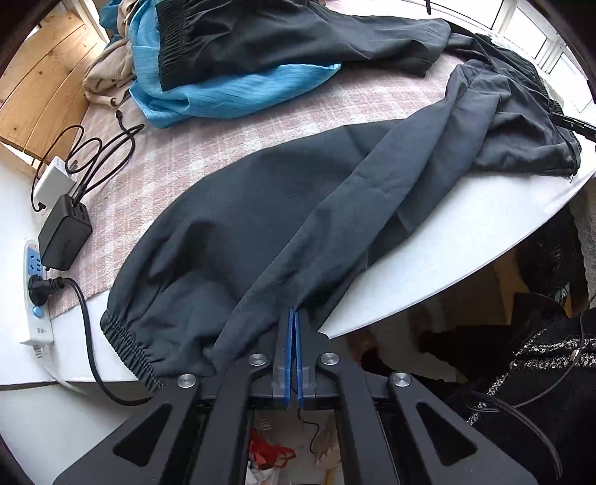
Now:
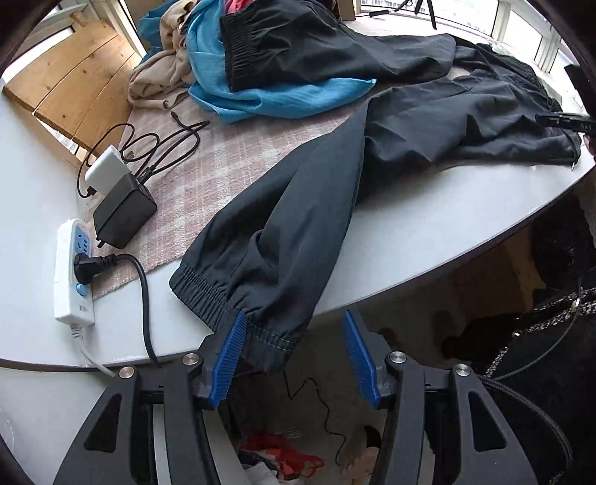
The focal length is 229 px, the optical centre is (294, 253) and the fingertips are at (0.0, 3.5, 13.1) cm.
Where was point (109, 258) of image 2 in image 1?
[56, 281]
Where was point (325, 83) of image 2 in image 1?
[272, 72]
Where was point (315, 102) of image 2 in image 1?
[255, 97]
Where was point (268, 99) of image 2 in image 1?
[197, 98]
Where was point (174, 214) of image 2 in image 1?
[105, 238]
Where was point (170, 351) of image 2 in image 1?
[112, 378]
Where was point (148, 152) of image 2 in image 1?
[89, 161]
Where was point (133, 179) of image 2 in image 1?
[67, 201]
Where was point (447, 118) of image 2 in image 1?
[427, 123]
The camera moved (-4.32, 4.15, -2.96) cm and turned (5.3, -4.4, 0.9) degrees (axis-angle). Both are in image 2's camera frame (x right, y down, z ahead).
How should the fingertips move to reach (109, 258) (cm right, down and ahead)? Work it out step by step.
Match in image 1: (56, 281)
Lens distortion: too large to triangulate
Depth ≈ 18.3 cm
Right of the camera ≈ -19.4 cm
Down from the camera ≈ 0.5 cm
Offset = (right, down, depth) - fingertips = (-19.4, 0.5, 18.3) - (0.0, 3.5, 13.1) = (-19.4, -3.0, 5.2) cm
Is that point where the fingertips would close? no
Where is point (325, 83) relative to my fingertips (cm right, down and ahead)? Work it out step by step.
Match in image 1: (272, 72)
Lens distortion: too large to triangulate
Depth ≈ 19.9 cm
Right of the camera ≈ 3.4 cm
Down from the camera ≈ -18.5 cm
Offset = (right, down, depth) - fingertips = (3.4, -18.5, 19.9) - (0.0, 3.5, 13.1) = (3.4, -22.0, 6.8) cm
Is that point where the fingertips would close? no
